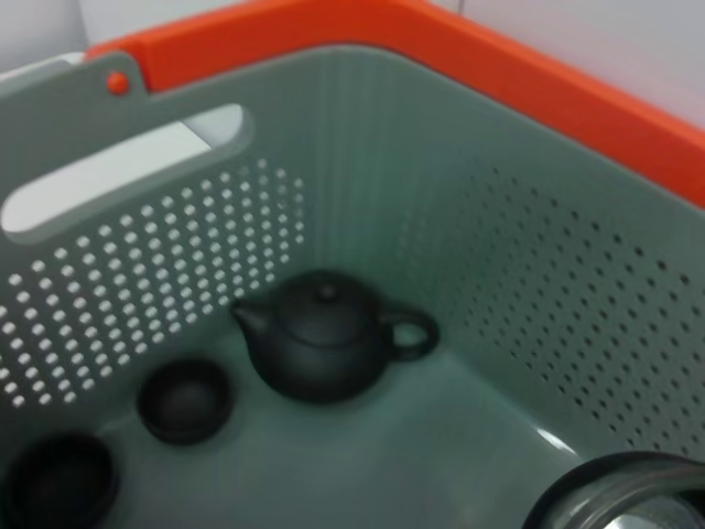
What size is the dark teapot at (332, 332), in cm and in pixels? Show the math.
Actual size ≈ 8.5 cm
Endpoints: (253, 364), (392, 309)
Size in the image = √((392 - 253)² + (364 - 309)²) = 149 px
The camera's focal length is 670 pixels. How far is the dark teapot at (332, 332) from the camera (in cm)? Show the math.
Depth = focal length · actual size / size in the image = 670 · 8.5 / 149 = 38.2 cm
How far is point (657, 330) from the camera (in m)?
0.28
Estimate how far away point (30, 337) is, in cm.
29.0
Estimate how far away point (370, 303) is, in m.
0.38
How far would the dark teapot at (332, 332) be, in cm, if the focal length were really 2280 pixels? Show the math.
Depth = focal length · actual size / size in the image = 2280 · 8.5 / 149 = 130.1 cm
